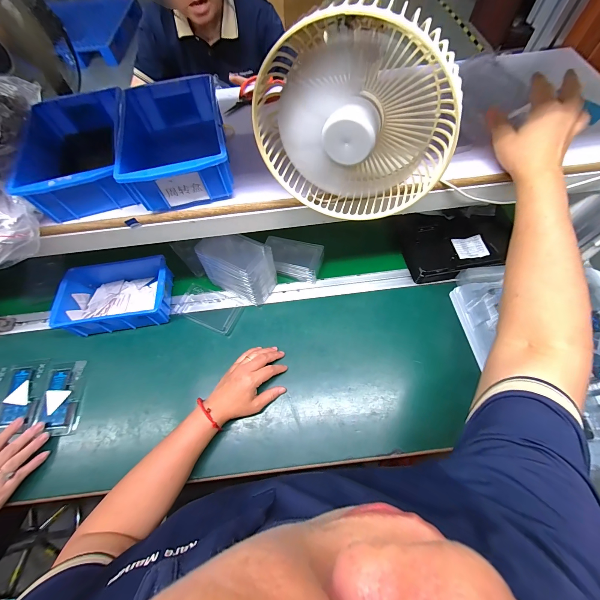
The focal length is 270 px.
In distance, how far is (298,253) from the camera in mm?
593

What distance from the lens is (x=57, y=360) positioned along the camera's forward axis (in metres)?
0.54

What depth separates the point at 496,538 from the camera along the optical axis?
17.5 centimetres

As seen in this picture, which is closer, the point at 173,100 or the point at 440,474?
the point at 440,474

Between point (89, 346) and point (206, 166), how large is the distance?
461mm

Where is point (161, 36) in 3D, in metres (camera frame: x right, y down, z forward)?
(-0.369, -0.701, 0.728)

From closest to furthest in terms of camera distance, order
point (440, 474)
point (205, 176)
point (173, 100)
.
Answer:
point (440, 474)
point (205, 176)
point (173, 100)

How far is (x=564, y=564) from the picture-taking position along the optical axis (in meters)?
0.16

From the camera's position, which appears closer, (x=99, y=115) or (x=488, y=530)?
(x=488, y=530)

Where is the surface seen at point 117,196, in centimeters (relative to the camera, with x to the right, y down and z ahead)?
(-25.1, -14.3, 37.6)

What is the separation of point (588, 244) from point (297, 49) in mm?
602

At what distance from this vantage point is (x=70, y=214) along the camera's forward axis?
37.1cm

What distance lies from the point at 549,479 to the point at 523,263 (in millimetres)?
237

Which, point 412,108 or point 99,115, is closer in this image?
point 412,108

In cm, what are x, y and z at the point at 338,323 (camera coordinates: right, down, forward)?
(7.6, 4.6, 54.6)

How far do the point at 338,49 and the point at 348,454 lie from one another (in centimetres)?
51.5

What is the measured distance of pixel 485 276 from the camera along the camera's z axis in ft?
1.63

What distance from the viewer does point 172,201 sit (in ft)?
1.20

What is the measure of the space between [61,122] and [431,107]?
0.53m

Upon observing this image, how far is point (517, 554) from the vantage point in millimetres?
165

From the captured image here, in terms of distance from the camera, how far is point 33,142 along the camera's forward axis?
383 mm

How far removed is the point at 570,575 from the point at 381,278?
46.9 cm

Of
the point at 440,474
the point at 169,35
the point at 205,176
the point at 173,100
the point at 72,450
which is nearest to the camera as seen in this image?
the point at 440,474
